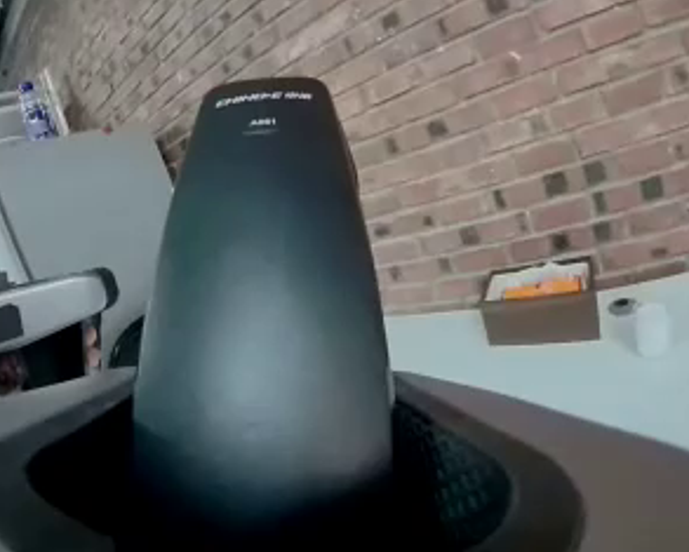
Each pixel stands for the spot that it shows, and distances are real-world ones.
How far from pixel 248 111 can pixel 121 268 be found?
88.5 centimetres

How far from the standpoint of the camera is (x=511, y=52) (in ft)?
1.849

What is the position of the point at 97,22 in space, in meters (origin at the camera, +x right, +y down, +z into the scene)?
(-0.893, -0.921, 0.889)

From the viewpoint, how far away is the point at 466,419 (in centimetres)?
8.1

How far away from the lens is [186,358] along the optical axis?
0.258 feet

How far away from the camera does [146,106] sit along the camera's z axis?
97.4cm

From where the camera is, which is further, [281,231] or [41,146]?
[41,146]

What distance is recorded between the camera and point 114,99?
102.9 centimetres

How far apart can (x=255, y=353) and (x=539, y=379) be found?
24.20 inches

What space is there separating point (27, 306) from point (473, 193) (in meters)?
0.750

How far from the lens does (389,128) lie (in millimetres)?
725

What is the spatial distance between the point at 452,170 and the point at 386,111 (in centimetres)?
18.6

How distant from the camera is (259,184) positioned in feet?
0.315

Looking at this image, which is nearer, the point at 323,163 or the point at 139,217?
the point at 323,163

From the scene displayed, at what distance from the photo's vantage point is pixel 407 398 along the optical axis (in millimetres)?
92

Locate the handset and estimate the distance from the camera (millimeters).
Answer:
[262,318], 85 millimeters

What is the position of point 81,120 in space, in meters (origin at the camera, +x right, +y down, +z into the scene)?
(-1.135, -0.645, 1.170)

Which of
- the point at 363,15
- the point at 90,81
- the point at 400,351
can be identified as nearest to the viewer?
the point at 363,15
